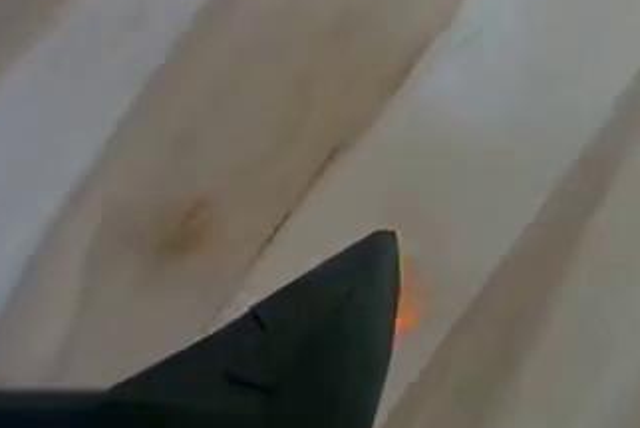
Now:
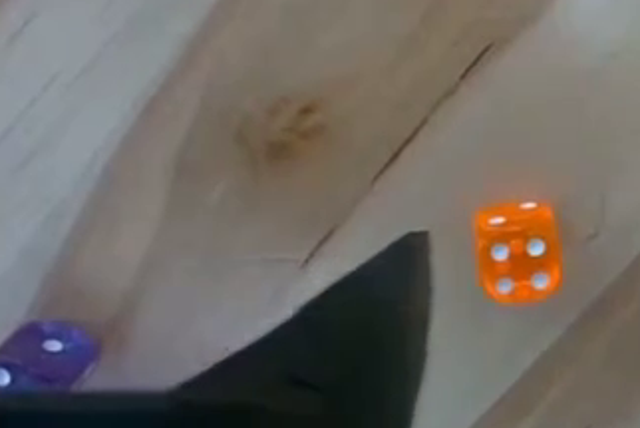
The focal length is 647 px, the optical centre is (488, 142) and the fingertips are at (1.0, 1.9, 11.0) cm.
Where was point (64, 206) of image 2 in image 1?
out of view
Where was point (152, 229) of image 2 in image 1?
[63, 330]
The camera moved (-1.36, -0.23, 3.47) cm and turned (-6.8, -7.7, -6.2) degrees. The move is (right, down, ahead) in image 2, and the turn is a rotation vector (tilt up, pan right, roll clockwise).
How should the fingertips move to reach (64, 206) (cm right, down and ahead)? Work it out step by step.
In image 1: out of view, so can't triangulate
Depth ~ 11.8 cm
Right of the camera = (x - centre x) * depth / focal length = (64 - 488) * 11.8 / 647 = -7.7 cm
Down from the camera = (y - centre y) * depth / focal length = (206 - 142) * 11.8 / 647 = 1.2 cm
Offset = (right, down, depth) - fingertips = (-7.7, 1.2, 11.8) - (1.0, 1.9, 11.0) = (-8.7, -0.7, 0.8) cm
Would the fingertips close on that exact spot? no
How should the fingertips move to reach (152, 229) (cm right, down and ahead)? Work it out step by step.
In image 1: (63, 330)
Lens distortion: small
With the camera's turn undone = (63, 330) rotated by (6.8, 7.7, 6.2) degrees = (174, 201)
Disparity in y = 201 - 229 = -28 px
Pixels from centre = 201 - 142 = 59 px
Depth = (focal length * move down - pixels from centre * move ahead) / disparity = (647 * (-0.23) - 59 * 3.47) / (-28) = (-148.81 - 204.73) / (-28) = -353.54 / (-28) = 12.6 cm
Right of the camera = (x - centre x) * depth / focal length = (152 - 488) * 12.6 / 647 = -6.5 cm
Down from the camera = (y - centre y) * depth / focal length = (229 - 142) * 12.6 / 647 = 1.7 cm
Offset = (right, down, depth) - fingertips = (-6.5, 1.7, 12.6) - (1.0, 1.9, 11.0) = (-7.5, -0.2, 1.6) cm
Would the fingertips close on that exact spot? no
